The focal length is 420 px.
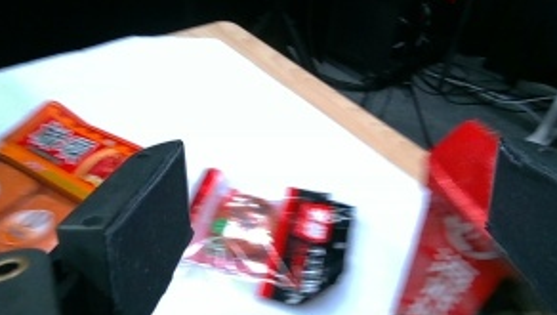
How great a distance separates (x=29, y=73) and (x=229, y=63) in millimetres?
257

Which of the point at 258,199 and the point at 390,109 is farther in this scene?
the point at 390,109

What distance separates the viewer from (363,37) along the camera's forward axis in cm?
170.9

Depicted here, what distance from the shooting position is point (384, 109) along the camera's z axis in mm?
1707

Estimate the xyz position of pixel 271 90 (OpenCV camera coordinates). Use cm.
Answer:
(-0.8, -9.1, 56.2)

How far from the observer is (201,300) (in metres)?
0.339

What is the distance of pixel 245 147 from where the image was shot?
47.5 cm

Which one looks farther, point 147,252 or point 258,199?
point 258,199

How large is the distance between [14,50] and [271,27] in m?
0.882

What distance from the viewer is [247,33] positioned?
2.328ft

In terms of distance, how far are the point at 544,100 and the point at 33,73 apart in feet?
6.376

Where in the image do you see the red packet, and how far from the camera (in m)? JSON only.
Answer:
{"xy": [456, 239], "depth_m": 0.198}

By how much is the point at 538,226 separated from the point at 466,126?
0.116 meters

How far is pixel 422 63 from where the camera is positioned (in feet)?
6.360

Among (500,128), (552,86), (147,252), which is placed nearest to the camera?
(147,252)

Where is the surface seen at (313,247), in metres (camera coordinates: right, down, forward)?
(0.031, 0.078, 0.365)

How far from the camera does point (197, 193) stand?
0.401 m

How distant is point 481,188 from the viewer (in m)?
0.169
